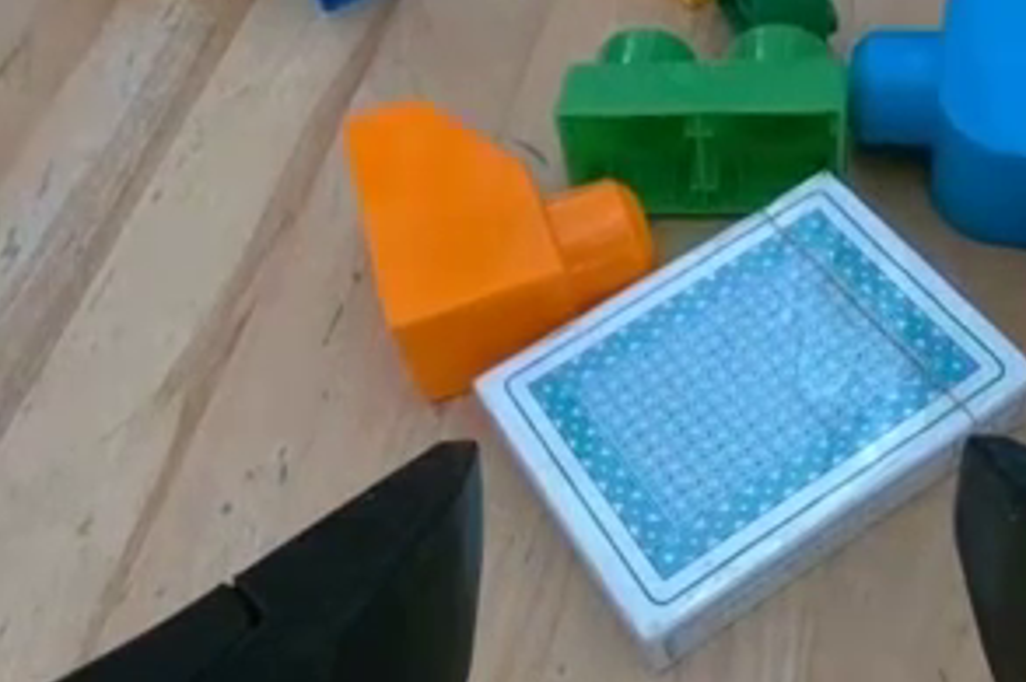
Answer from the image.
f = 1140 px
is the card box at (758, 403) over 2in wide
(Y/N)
Y
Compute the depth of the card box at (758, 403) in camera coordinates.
219mm
